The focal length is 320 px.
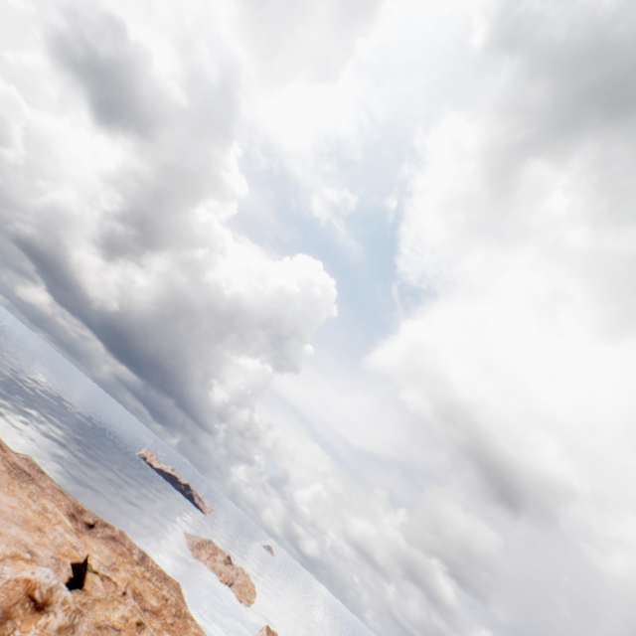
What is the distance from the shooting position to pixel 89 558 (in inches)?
1299

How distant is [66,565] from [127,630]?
774cm

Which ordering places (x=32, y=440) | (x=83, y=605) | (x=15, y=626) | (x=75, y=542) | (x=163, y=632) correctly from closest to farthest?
(x=15, y=626)
(x=83, y=605)
(x=75, y=542)
(x=163, y=632)
(x=32, y=440)

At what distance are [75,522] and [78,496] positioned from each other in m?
41.0

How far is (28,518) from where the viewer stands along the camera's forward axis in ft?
82.8

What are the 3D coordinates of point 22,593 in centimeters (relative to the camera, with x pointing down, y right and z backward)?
(1545, -1656, -1781)

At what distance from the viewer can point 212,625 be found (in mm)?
62531

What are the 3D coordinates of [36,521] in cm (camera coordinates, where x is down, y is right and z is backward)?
(1656, -2295, -2591)

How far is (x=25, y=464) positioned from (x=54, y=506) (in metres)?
6.11

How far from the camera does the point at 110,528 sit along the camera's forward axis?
4050 centimetres

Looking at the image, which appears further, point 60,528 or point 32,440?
point 32,440

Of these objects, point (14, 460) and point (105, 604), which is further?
point (14, 460)

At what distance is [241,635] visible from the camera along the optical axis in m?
69.2

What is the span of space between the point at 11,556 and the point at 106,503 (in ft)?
222

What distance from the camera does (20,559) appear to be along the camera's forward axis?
20.7 metres

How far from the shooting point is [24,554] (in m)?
21.7

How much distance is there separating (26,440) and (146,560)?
49.4 meters

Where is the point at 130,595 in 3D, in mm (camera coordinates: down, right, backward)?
(30134, -20323, -34500)

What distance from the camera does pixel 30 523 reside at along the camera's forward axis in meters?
25.0

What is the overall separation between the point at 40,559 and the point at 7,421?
68.5m

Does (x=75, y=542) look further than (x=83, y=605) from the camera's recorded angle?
Yes

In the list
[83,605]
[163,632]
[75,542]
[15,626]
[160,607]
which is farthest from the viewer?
[160,607]

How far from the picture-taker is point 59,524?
28.9m
